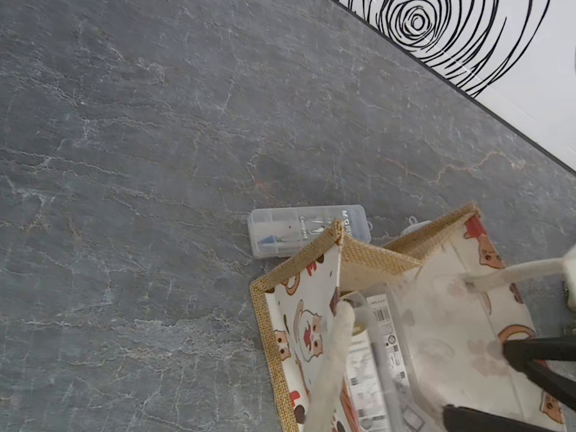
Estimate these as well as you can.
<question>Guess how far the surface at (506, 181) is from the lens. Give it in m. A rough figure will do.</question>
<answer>0.52 m</answer>
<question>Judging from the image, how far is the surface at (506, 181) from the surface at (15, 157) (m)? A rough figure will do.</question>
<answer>0.56 m</answer>
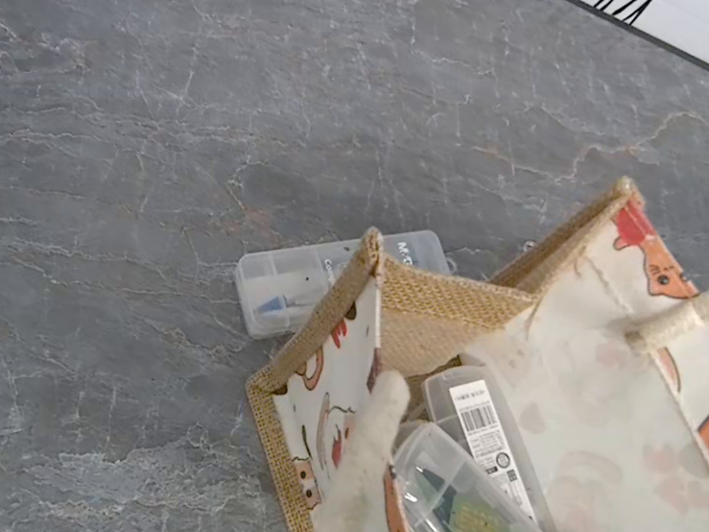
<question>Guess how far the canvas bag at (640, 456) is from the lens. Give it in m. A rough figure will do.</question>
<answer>0.29 m</answer>
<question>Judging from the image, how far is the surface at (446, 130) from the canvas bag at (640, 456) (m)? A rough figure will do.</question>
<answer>0.24 m</answer>
